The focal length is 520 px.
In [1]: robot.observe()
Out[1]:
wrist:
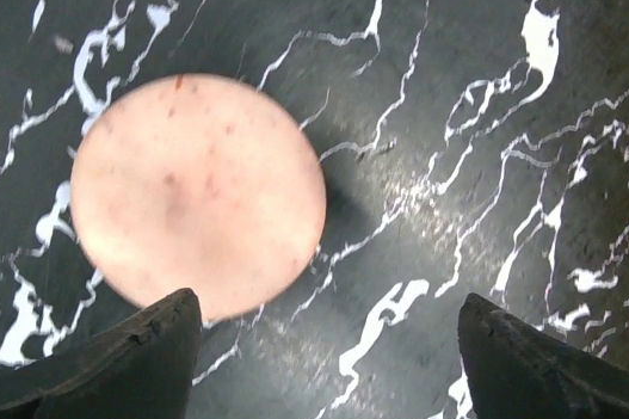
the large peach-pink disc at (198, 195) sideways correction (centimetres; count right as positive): -4.6
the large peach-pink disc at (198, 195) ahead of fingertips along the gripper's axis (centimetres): 4.7
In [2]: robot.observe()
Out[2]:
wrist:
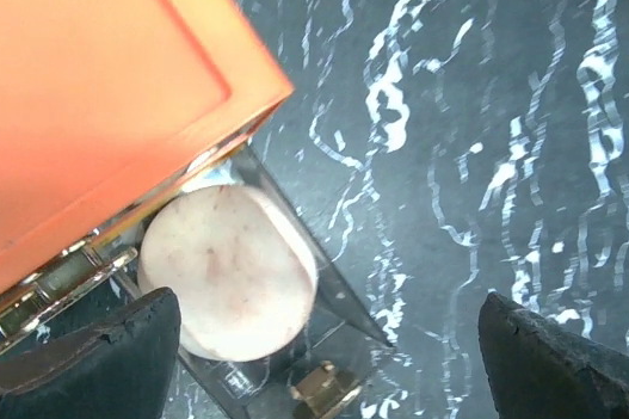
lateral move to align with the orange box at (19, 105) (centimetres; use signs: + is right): -7.4
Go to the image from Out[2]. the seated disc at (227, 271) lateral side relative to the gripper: left
